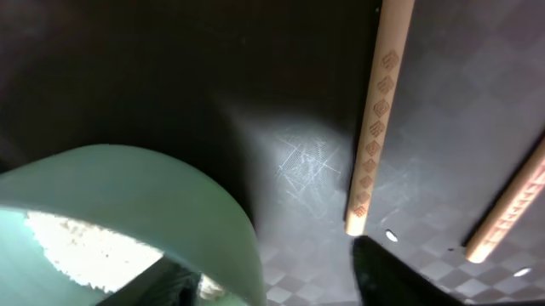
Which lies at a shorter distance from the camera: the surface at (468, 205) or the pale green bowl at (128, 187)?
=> the pale green bowl at (128, 187)
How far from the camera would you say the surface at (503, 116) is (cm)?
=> about 8.6 centimetres
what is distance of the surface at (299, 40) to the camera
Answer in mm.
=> about 77 millimetres
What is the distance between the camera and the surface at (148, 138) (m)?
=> about 0.097 metres
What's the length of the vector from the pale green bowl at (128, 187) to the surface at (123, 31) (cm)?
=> about 4.5 centimetres
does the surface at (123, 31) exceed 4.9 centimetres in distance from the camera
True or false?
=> true
